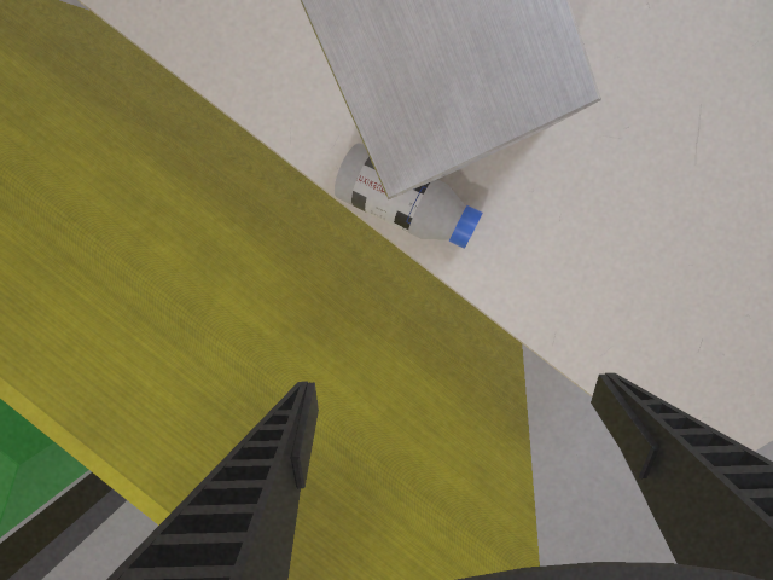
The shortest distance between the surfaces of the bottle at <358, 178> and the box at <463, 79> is 0.006 m.
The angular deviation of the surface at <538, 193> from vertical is 90°.
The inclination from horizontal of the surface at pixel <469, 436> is 90°.
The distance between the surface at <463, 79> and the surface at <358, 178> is 0.171 m.
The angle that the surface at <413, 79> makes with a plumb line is 90°.
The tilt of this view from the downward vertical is 24°.
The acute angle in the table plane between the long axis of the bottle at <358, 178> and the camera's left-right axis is 23°.
